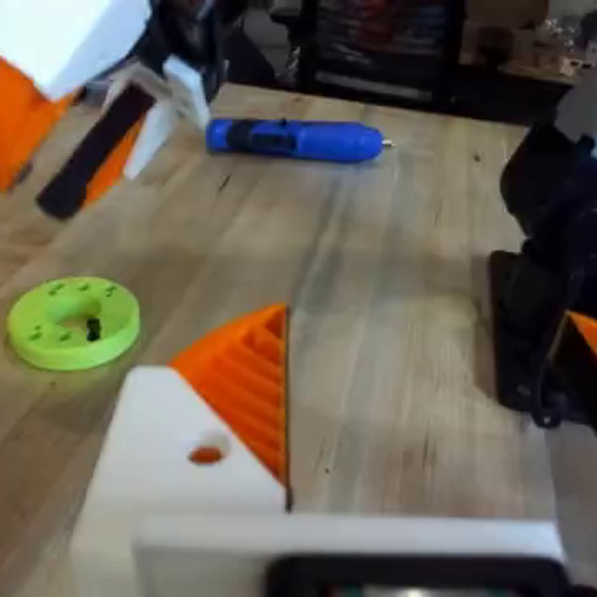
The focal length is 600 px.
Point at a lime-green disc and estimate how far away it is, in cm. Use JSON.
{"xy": [73, 324], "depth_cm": 43.2}
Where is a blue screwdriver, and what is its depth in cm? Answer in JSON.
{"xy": [330, 141], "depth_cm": 69.8}
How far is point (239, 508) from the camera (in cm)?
9.8
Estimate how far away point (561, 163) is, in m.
0.360
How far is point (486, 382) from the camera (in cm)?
42.6
